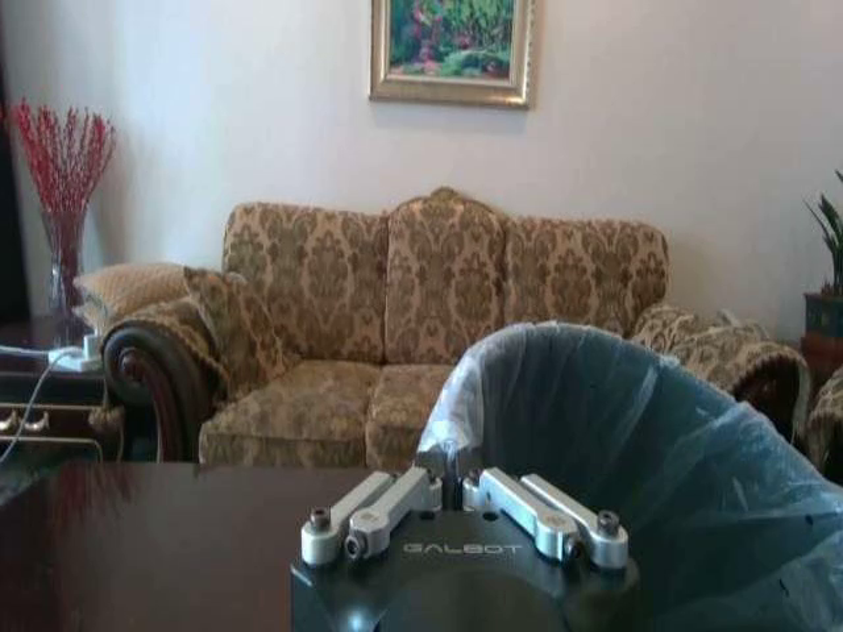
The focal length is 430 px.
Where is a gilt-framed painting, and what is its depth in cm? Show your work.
Pixel: (440, 52)
Edge pixels: (371, 48), (532, 54)
Apparent size = sqrt((532 - 371)^2 + (54 - 48)^2) = 161 px
True size ≈ 79.1 cm
Depth = focal length * true size / apparent size = 430 * 79.1 / 161 = 211.3 cm
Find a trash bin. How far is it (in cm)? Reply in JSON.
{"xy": [733, 520], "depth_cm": 25.2}
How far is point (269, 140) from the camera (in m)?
2.155
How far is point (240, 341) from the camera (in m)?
1.492
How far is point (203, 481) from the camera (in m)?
0.905
